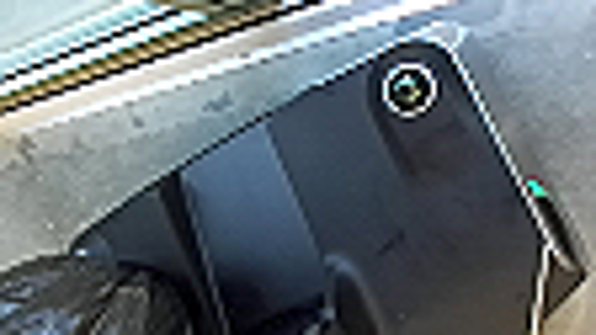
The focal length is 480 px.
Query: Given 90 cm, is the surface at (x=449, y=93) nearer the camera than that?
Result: yes
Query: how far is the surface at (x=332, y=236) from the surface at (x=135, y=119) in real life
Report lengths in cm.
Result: I get 61.2 cm.
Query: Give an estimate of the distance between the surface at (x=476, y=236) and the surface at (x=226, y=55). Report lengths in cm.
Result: Best guess: 58.2 cm.
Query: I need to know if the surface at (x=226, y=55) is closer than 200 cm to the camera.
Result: yes
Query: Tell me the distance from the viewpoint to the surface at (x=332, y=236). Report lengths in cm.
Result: Somewhere near 54.0 cm.
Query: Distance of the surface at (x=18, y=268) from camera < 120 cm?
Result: yes
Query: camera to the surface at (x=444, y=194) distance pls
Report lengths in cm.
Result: 47.9 cm from the camera.
